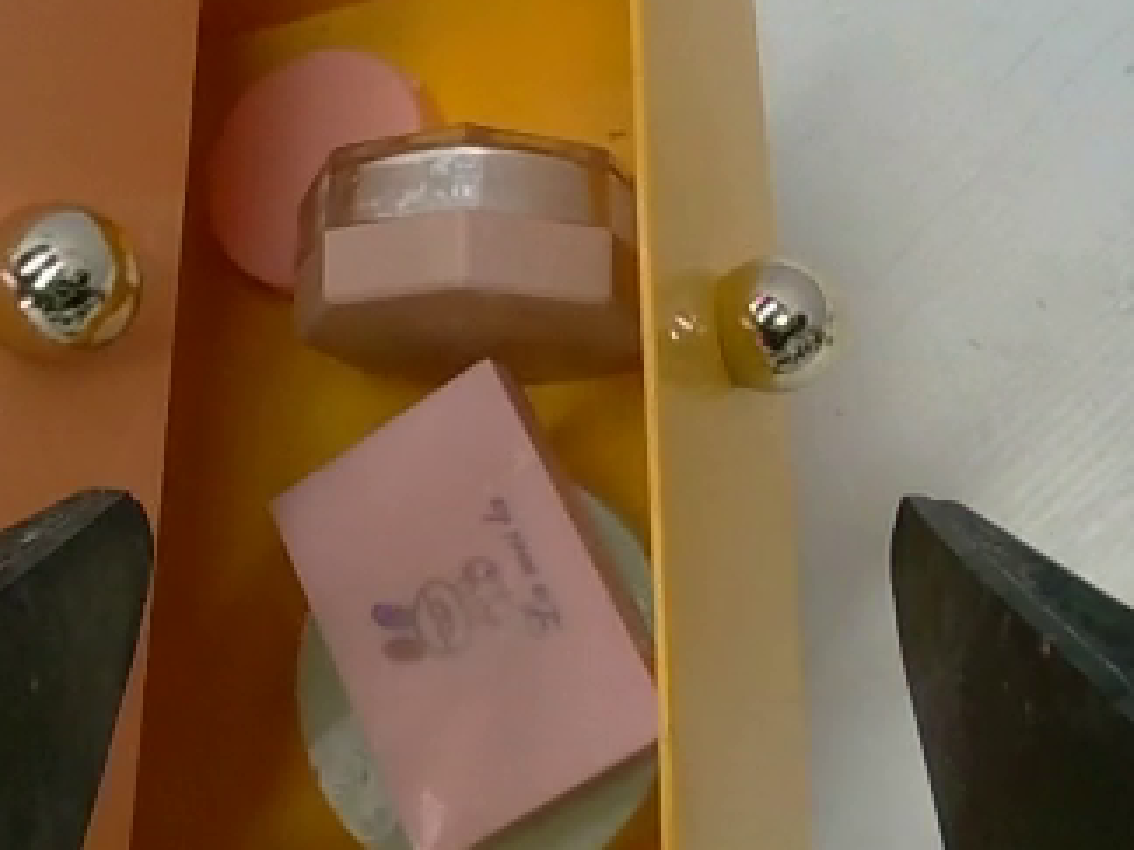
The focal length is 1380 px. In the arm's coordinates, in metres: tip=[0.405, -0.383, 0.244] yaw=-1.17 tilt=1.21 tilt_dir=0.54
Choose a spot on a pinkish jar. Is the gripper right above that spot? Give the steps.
Pinkish jar: pixel (467, 239)
Going straight down, the gripper lands at: (644, 589)
Error right in the image: about -0.032 m
Error up in the image: about 0.060 m
Image right, in the arm's axes = (cos(yaw), sin(yaw)) = (cos(-1.17), sin(-1.17)) = (0.390, -0.921)
Image up, in the arm's axes = (-sin(yaw), cos(yaw)) = (0.921, 0.390)
Move = error right * image right + error up * image up = -0.032 * (0.390, -0.921) + 0.060 * (0.921, 0.390) = (0.043, 0.053) m
Goal = tip + move = (0.405, -0.383) + (0.043, 0.053) = (0.448, -0.330) m
Distance to move = sqrt(0.043^2 + 0.053^2) = 0.068 m
Lined up (within 0.02 m)? 0.068 >= 0.02, so no
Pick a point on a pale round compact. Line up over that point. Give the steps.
Pale round compact: pixel (365, 774)
Going straight down, the gripper lands at: (644, 589)
Error right in the image: about -0.067 m
Error up in the image: about -0.024 m
Image right, in the arm's axes = (cos(yaw), sin(yaw)) = (cos(-1.17), sin(-1.17)) = (0.390, -0.921)
Image up, in the arm's axes = (-sin(yaw), cos(yaw)) = (0.921, 0.390)
Move = error right * image right + error up * image up = -0.067 * (0.390, -0.921) + (-0.024) * (0.921, 0.390) = (-0.048, 0.052) m
Goal = tip + move = (0.405, -0.383) + (-0.048, 0.052) = (0.357, -0.331) m
Distance to move = sqrt((-0.048)^2 + 0.052^2) = 0.071 m
Lined up to begin with (within 0.02 m)? 0.071 >= 0.02, so no
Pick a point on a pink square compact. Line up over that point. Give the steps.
Pink square compact: pixel (477, 613)
Going straight down, the gripper lands at: (644, 589)
Error right in the image: about -0.040 m
Error up in the image: about 0.003 m
Image right, in the arm's axes = (cos(yaw), sin(yaw)) = (cos(-1.17), sin(-1.17)) = (0.390, -0.921)
Image up, in the arm's axes = (-sin(yaw), cos(yaw)) = (0.921, 0.390)
Move = error right * image right + error up * image up = -0.040 * (0.390, -0.921) + 0.003 * (0.921, 0.390) = (-0.013, 0.038) m
Goal = tip + move = (0.405, -0.383) + (-0.013, 0.038) = (0.392, -0.345) m
Distance to move = sqrt((-0.013)^2 + 0.038^2) = 0.040 m
Lined up to begin with (within 0.02 m)? 0.040 >= 0.02, so no
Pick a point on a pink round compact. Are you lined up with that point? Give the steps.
Pink round compact: pixel (274, 152)
Going straight down, the gripper lands at: (644, 589)
Error right in the image: about -0.100 m
Error up in the image: about 0.108 m
Image right, in the arm's axes = (cos(yaw), sin(yaw)) = (cos(-1.17), sin(-1.17)) = (0.390, -0.921)
Image up, in the arm's axes = (-sin(yaw), cos(yaw)) = (0.921, 0.390)
Move = error right * image right + error up * image up = -0.100 * (0.390, -0.921) + 0.108 * (0.921, 0.390) = (0.060, 0.134) m
Goal = tip + move = (0.405, -0.383) + (0.060, 0.134) = (0.465, -0.249) m
Distance to move = sqrt(0.060^2 + 0.134^2) = 0.147 m
Lined up (within 0.02 m)? 0.147 >= 0.02, so no
